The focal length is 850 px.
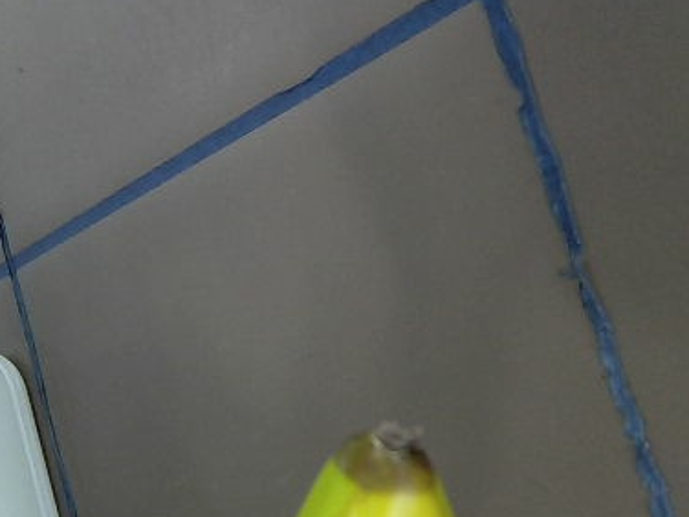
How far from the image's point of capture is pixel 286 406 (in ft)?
1.336

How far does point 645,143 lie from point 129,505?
37.6 cm

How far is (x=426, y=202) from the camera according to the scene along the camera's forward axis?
338 mm

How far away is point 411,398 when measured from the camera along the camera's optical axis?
356 millimetres

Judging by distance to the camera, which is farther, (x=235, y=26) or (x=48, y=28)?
(x=48, y=28)

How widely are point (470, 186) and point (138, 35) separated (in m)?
0.218

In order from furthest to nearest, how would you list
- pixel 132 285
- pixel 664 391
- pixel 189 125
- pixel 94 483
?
pixel 94 483
pixel 132 285
pixel 189 125
pixel 664 391

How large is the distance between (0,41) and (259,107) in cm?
24.8

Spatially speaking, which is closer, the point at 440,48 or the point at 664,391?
the point at 664,391

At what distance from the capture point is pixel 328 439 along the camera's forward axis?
39.2 cm

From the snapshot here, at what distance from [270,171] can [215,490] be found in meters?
0.179

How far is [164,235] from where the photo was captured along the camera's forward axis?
1.488 feet

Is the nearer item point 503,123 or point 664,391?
point 664,391

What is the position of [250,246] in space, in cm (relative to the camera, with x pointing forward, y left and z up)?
(40.9, 4.6, 0.6)

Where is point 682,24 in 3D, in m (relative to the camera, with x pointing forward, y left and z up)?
(0.266, -0.103, 0.072)

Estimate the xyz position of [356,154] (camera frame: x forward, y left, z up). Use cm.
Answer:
(35.7, -0.5, 4.4)

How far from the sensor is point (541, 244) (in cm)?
30.8

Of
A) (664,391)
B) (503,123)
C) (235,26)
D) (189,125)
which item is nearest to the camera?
(664,391)

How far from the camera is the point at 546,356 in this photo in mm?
313

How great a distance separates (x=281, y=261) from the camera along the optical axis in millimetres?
396

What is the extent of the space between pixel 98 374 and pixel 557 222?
1.061 feet

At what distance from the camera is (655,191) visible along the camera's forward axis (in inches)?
10.99

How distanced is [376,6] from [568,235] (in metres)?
0.120
